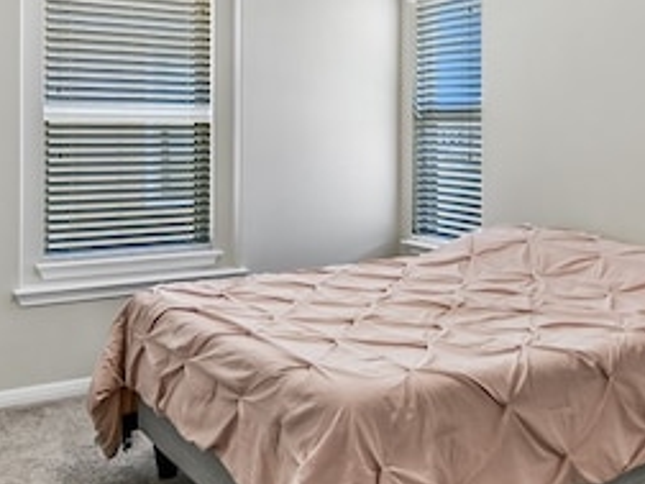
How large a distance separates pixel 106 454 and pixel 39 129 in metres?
1.61

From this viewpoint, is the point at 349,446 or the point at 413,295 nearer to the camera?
the point at 349,446

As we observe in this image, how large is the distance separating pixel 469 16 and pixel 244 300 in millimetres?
2335

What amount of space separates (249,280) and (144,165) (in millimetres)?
1280

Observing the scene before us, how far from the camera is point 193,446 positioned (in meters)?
2.43

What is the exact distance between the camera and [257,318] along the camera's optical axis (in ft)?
8.07

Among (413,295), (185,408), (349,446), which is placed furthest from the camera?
(413,295)

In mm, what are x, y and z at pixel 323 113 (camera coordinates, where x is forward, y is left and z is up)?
(4330, -7, 761)

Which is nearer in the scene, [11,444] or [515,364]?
[515,364]

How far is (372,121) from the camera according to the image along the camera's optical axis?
4535 mm

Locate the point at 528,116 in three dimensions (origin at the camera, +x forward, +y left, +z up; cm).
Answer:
(373, -104, 64)

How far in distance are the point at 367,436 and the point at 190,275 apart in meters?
2.49

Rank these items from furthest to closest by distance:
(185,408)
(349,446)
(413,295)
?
(413,295) > (185,408) > (349,446)

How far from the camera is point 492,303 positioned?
2.74m

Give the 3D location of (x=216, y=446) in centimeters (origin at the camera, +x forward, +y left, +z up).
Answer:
(213, 29, -54)

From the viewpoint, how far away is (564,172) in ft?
11.8

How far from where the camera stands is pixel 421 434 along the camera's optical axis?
1.77m

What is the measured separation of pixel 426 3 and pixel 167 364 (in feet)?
9.51

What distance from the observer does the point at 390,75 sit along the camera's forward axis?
15.0 feet

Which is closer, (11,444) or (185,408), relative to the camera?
(185,408)

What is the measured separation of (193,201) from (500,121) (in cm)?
170

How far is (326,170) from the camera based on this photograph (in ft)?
14.4

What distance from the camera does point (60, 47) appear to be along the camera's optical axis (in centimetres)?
361
